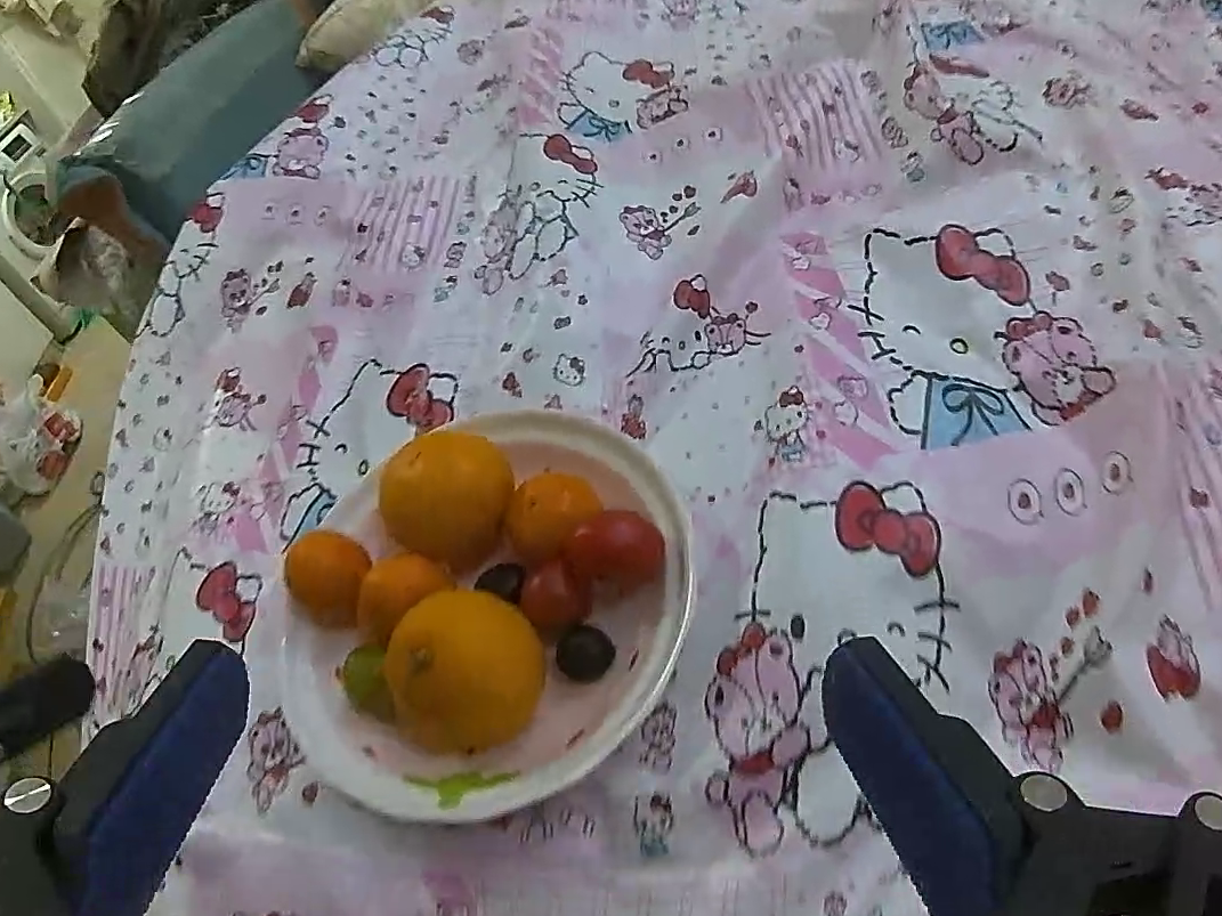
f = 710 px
Question: I'm curious how wide the red tomato at (616, 550) is.
Answer: I'd put it at 37 mm.

Question: From this vantage point, how far off is the white plate at (577, 724)?
Answer: The depth is 255 mm.

